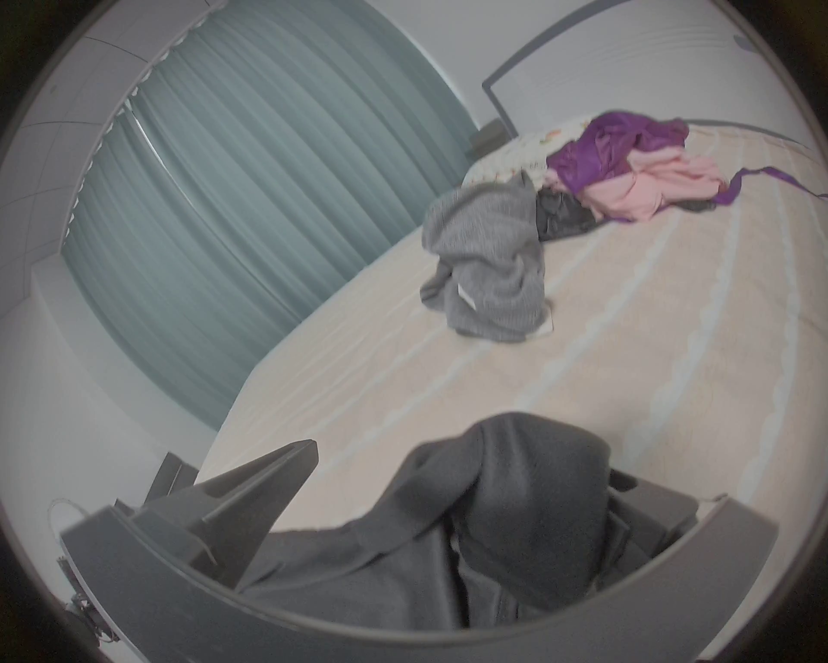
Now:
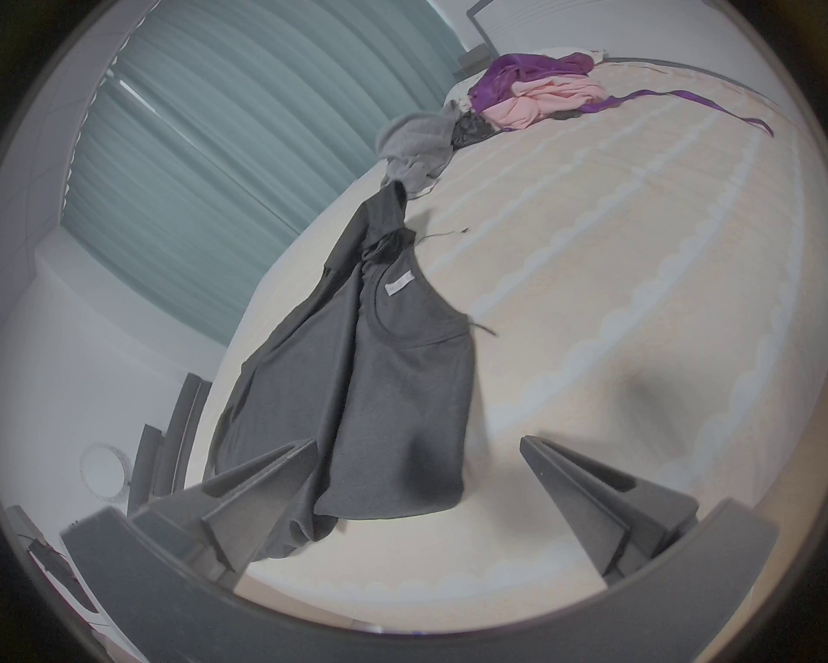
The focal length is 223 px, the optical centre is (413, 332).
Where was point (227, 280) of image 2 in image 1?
[218, 360]
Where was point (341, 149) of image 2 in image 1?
[351, 232]
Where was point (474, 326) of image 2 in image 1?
out of view
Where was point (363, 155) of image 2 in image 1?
[374, 241]
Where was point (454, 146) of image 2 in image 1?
[541, 238]
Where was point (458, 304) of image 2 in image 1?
out of view
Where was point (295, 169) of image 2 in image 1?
[300, 250]
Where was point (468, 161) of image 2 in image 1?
[595, 272]
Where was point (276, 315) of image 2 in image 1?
hidden
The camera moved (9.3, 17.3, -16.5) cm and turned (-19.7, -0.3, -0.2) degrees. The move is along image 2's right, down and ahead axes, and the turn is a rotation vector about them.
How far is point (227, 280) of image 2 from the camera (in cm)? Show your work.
In image 1: (218, 360)
Lens distortion: too large to triangulate
Estimated depth ≈ 154.9 cm
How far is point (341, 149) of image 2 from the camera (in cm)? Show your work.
In image 1: (351, 232)
Lens distortion: too large to triangulate
Estimated depth ≈ 113.1 cm
